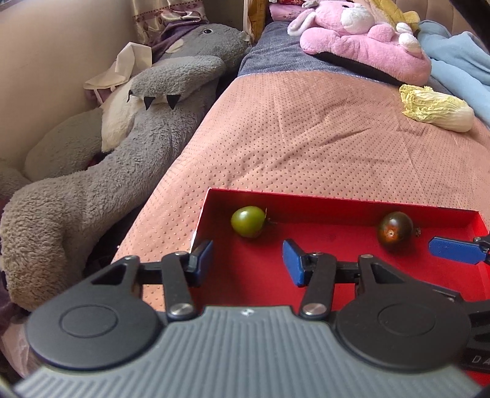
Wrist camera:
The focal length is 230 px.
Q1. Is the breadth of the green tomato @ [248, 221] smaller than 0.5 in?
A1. Nope.

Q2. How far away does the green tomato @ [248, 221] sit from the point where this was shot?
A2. About 17.8 cm.

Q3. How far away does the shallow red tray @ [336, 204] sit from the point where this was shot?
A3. About 18.6 cm.

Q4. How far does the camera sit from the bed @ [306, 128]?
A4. About 29.4 cm.

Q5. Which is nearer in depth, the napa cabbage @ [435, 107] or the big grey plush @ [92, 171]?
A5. The napa cabbage.

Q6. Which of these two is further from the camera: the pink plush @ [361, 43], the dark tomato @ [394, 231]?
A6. The pink plush.

